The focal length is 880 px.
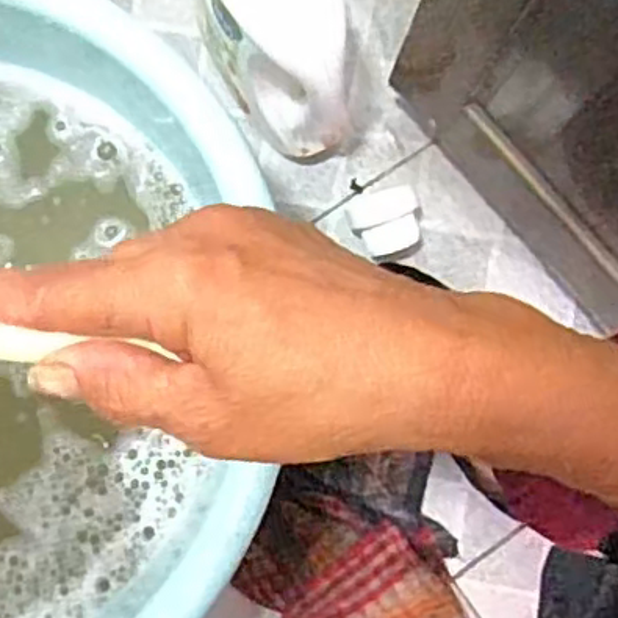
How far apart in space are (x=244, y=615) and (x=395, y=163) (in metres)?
0.400

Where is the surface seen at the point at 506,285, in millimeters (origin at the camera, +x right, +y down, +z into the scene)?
(170, -22, 771)

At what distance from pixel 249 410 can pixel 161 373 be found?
3.0 centimetres

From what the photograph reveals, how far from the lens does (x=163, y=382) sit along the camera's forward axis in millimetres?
245

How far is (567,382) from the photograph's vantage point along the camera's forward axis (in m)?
0.225

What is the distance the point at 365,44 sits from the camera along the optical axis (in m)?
0.781

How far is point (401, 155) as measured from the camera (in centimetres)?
79.0

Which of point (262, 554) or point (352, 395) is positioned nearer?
point (352, 395)

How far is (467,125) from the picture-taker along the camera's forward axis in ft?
2.260

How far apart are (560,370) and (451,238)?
0.551 meters

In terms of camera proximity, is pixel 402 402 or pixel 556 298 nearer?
pixel 402 402

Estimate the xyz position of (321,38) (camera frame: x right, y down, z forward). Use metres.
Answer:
(0.009, -0.190, 0.604)

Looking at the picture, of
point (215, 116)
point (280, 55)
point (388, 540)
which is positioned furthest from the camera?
point (388, 540)

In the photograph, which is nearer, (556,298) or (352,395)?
(352,395)

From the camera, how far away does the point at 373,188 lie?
0.773m

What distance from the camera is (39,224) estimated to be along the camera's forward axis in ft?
1.794

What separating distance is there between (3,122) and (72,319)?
35.4 cm

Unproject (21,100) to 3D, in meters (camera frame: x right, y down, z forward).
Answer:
(-0.187, -0.135, 0.552)

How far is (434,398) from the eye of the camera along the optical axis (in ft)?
0.747

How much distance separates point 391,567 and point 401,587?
0.016 meters

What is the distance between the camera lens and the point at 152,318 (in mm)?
236

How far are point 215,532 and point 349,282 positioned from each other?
10.09 inches

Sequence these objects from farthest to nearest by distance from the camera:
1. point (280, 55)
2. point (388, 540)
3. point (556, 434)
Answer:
point (388, 540), point (280, 55), point (556, 434)
